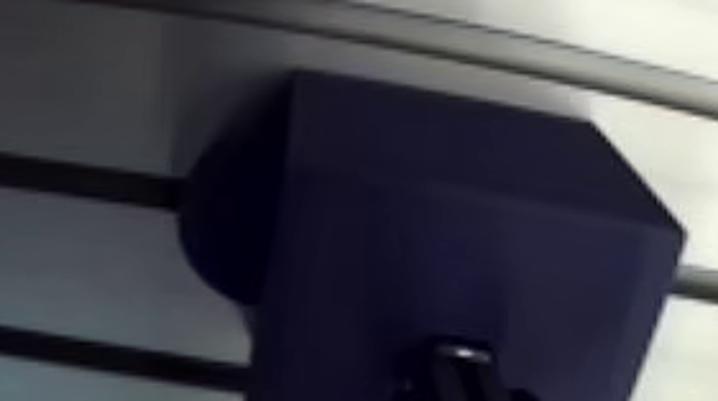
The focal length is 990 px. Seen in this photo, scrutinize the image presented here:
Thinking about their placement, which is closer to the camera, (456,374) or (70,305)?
(456,374)

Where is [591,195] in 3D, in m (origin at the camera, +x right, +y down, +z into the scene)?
(0.044, -0.001, 0.182)

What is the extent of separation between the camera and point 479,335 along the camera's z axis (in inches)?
7.09

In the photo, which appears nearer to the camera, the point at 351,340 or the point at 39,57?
the point at 351,340

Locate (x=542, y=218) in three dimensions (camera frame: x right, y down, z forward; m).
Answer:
(0.033, 0.003, 0.173)

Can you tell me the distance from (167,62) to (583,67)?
0.333ft

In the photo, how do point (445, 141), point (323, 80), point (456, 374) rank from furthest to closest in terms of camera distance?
point (323, 80) > point (445, 141) > point (456, 374)

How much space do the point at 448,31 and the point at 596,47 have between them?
36 mm

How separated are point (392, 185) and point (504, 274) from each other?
27 millimetres

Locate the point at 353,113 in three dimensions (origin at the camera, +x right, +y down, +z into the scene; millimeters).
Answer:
(-1, -18, 201)

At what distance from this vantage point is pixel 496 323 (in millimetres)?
180

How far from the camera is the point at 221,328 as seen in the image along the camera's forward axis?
0.255 meters

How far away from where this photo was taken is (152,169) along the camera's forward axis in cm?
23.8

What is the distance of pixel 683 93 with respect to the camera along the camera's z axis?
24.3cm

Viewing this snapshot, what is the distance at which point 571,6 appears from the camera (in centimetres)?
22.8

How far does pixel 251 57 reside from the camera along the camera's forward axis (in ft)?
0.755

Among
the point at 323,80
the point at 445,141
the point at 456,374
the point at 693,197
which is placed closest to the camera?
the point at 456,374

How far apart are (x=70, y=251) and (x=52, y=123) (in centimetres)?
3.5

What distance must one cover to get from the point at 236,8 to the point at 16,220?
7.8 cm

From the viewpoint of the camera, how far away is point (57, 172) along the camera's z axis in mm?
244

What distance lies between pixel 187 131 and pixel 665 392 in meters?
0.151

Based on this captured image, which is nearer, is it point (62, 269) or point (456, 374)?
point (456, 374)

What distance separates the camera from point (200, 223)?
0.759ft
